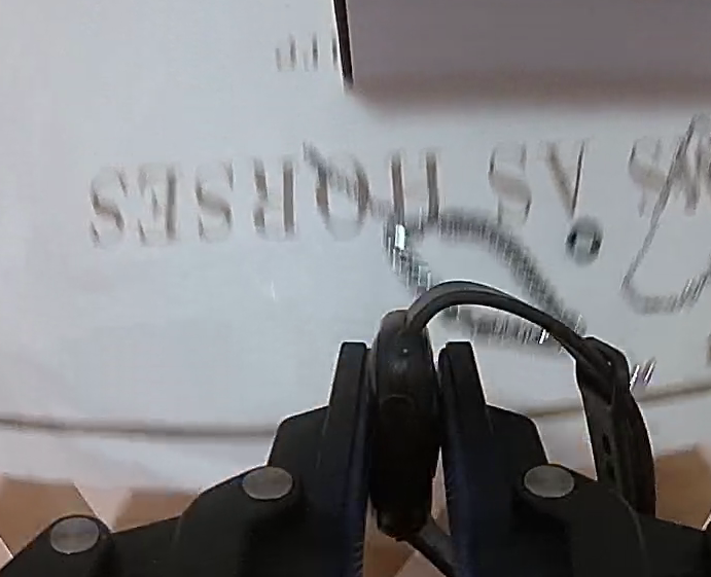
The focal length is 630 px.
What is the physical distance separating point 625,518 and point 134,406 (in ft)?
0.635

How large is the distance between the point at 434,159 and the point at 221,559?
0.639ft

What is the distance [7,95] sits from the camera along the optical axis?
0.254 meters

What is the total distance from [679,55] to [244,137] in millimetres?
197

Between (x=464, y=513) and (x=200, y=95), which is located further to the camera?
(x=200, y=95)

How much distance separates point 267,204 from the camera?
0.240m

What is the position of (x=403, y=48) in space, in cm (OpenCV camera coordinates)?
(1.9, -9.8, 24.5)

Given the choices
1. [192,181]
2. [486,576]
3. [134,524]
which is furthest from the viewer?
[192,181]

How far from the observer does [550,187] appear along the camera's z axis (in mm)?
236

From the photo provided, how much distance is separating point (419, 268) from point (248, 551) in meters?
0.168

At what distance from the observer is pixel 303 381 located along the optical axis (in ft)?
0.744

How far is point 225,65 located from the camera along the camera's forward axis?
0.252 meters

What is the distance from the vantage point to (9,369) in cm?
23.1

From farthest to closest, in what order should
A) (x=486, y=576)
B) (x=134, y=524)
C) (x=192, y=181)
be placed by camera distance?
(x=192, y=181), (x=134, y=524), (x=486, y=576)

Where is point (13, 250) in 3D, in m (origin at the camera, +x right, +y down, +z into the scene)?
(-0.145, -0.011, 0.240)

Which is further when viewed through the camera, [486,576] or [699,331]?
[699,331]

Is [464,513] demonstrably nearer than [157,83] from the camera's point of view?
Yes

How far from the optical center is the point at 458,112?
244mm

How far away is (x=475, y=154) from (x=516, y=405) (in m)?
0.098

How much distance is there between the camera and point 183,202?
9.49 inches

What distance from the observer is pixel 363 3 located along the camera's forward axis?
22.0 cm

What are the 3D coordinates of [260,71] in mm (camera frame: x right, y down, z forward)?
(-40, -89, 251)

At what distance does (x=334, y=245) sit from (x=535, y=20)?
12.5 cm
